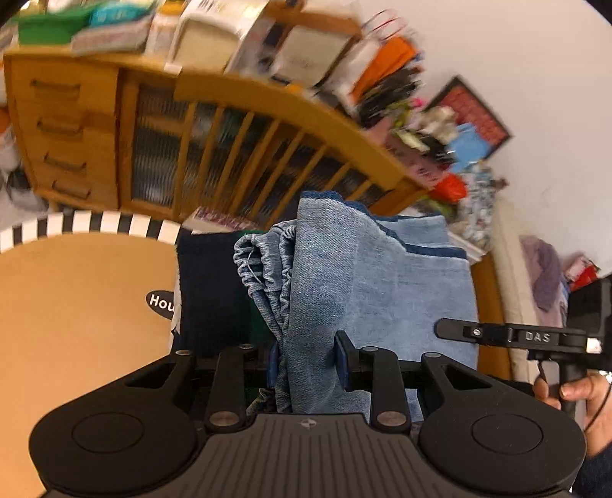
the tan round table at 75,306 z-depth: 266 mm
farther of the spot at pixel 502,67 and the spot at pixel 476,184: the spot at pixel 476,184
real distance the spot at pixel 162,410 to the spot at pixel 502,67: 1110 mm
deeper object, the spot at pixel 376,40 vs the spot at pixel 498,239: the spot at pixel 498,239
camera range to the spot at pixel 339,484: 41 mm
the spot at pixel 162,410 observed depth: 58 mm
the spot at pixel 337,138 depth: 507 mm
